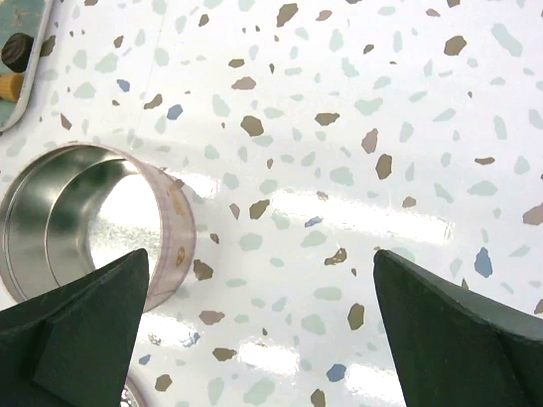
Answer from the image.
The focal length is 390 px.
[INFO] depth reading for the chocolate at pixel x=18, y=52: 34.9 cm
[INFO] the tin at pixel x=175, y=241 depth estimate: 28.5 cm
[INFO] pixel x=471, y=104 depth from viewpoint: 30.7 cm
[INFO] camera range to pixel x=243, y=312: 31.2 cm
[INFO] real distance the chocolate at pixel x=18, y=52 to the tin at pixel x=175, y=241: 23.8 cm
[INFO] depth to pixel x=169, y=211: 27.7 cm
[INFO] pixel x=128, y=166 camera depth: 33.6 cm
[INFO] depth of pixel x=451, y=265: 29.5 cm
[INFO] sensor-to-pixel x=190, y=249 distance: 31.4 cm
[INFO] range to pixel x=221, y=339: 31.1 cm
